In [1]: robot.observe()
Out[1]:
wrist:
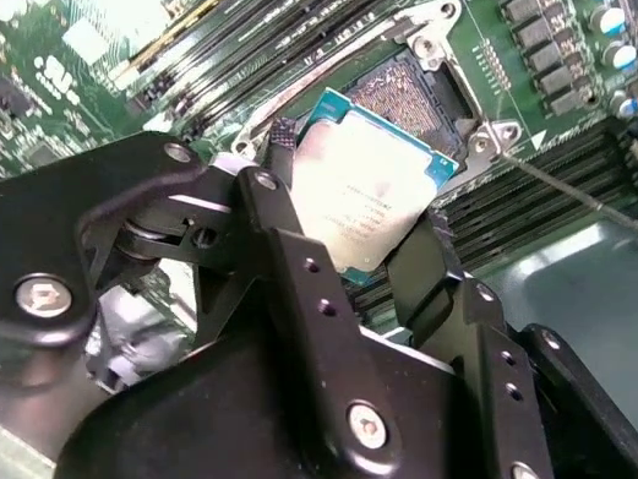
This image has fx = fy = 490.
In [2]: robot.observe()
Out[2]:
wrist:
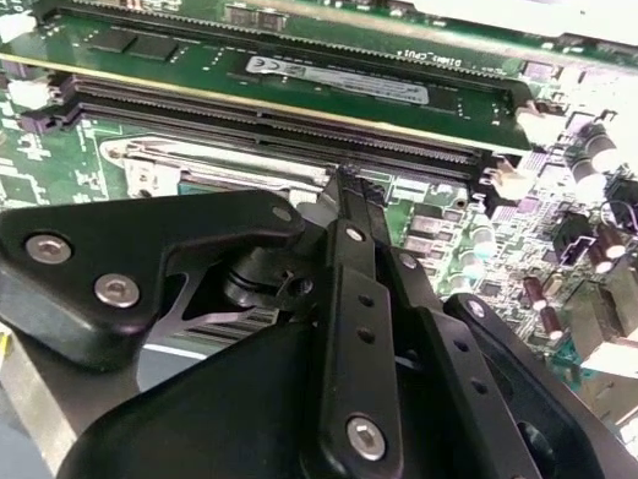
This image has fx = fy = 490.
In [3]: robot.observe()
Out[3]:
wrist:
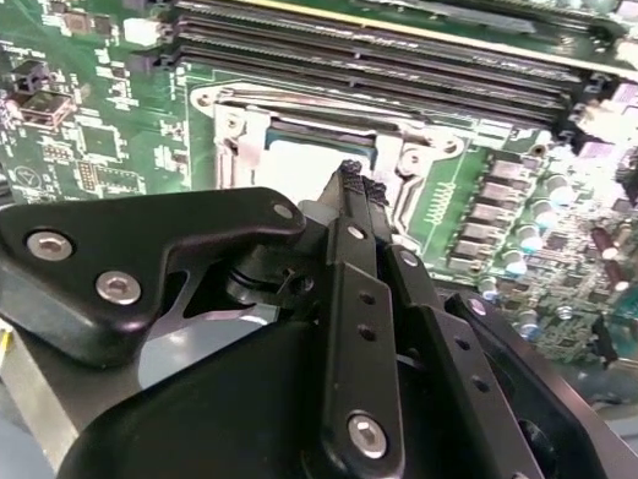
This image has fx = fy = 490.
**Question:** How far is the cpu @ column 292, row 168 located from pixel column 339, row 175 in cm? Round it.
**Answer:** 4 centimetres

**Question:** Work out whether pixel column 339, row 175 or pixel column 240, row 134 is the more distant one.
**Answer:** Pixel column 240, row 134

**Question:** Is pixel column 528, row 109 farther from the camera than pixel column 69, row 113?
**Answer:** No

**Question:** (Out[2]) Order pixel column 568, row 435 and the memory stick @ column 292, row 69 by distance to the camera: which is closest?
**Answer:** Pixel column 568, row 435

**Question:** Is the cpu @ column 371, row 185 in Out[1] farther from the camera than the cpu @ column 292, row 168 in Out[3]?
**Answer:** No

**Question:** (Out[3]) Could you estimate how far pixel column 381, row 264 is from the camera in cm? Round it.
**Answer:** 12 centimetres

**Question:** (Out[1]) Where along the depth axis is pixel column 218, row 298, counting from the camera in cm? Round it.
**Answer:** 10 centimetres

